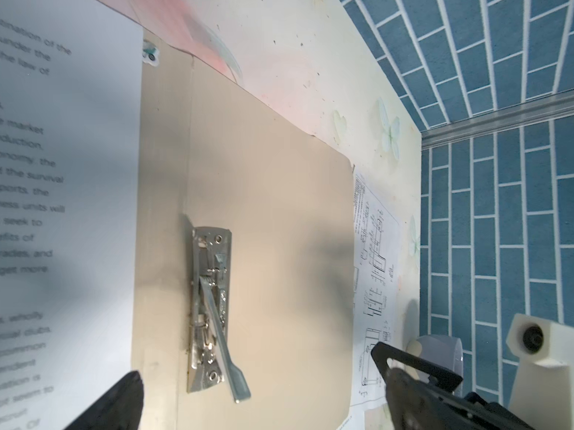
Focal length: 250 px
Of pixel x=488, y=324 and the lever raised seen at x=221, y=331, the lower depth value goes to the lever raised seen at x=221, y=331.
Of pixel x=514, y=85 and pixel x=180, y=111, the one nearer the lens is pixel x=180, y=111.
Relative to the camera, pixel x=320, y=361 sits at a depth of 26.1cm.
